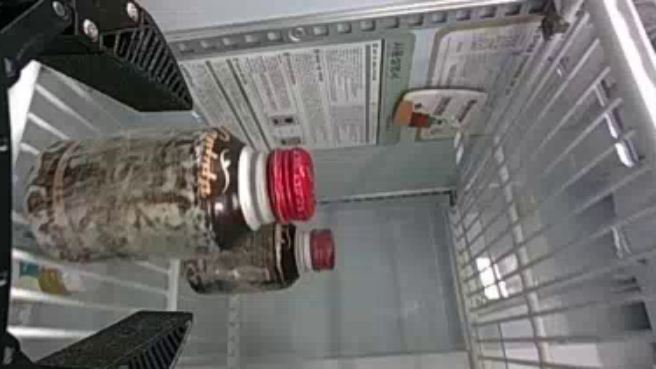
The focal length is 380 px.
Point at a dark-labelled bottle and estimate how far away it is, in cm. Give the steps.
Position in the image: (149, 193)
Endpoints: (26, 196), (313, 191)
Apparent span = sqrt((313 - 26)^2 + (196 - 191)^2) = 287 px
Real span: about 12.9 cm
Distance = focal length * real span / apparent span = 380 * 12.9 / 287 = 17.1 cm
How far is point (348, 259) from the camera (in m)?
0.49
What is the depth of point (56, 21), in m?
0.10
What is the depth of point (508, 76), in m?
0.28
